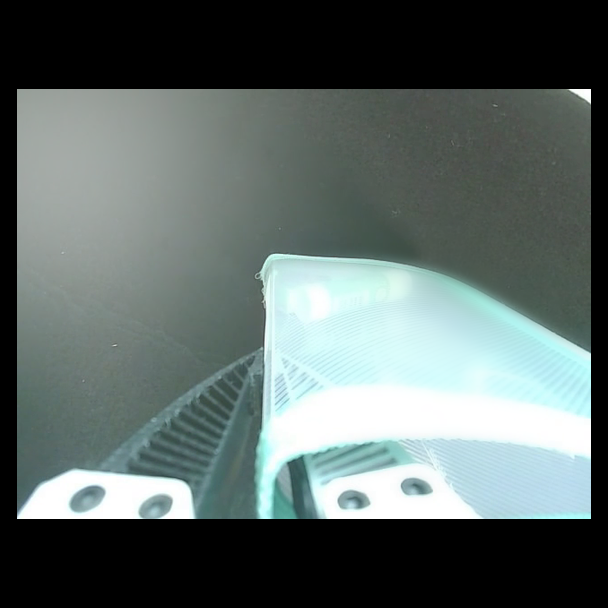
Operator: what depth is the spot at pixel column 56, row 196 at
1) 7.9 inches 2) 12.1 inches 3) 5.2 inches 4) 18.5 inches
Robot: 1) 7.9 inches
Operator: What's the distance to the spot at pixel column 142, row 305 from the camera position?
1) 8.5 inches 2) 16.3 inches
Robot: 1) 8.5 inches
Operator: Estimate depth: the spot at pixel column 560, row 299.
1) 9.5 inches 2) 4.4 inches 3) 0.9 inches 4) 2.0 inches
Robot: 1) 9.5 inches
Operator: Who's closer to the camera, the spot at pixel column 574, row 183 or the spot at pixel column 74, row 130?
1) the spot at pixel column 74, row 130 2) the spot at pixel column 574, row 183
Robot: 1) the spot at pixel column 74, row 130
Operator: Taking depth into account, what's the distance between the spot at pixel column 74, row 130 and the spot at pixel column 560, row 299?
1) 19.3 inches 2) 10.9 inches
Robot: 2) 10.9 inches
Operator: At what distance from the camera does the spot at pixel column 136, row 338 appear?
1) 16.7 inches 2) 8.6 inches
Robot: 2) 8.6 inches
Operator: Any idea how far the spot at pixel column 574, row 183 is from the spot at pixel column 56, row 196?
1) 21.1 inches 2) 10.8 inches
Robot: 2) 10.8 inches
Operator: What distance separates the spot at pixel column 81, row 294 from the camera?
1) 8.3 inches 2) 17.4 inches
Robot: 1) 8.3 inches
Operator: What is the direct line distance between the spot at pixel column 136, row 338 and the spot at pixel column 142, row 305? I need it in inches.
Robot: 0.7 inches.
